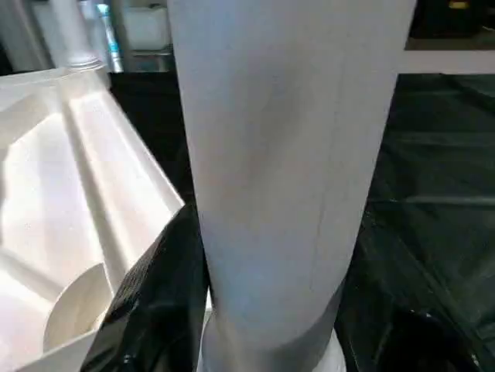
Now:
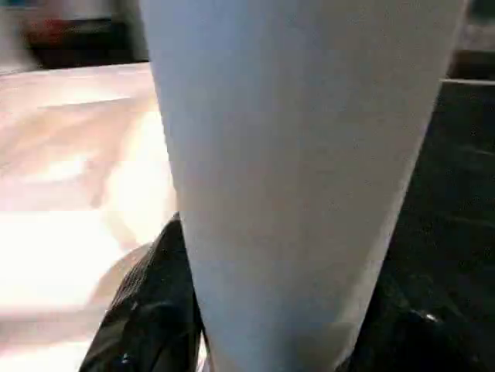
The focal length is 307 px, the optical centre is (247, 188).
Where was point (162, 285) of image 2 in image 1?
on the gripper
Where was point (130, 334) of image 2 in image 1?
on the gripper
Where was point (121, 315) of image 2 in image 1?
on the gripper
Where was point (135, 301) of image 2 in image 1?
on the gripper
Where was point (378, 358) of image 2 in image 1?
on the gripper
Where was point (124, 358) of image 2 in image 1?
on the gripper
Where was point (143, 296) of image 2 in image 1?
on the gripper
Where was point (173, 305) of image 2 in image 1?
on the gripper
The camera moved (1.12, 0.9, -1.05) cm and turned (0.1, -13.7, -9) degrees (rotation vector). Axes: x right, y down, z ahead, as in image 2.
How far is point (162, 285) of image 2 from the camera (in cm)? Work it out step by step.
Match in image 1: it moves with the camera, so can't triangulate
Depth ≈ 6.3 cm
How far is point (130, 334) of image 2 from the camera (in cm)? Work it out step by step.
Match in image 1: it moves with the camera, so can't triangulate
Depth ≈ 5.4 cm
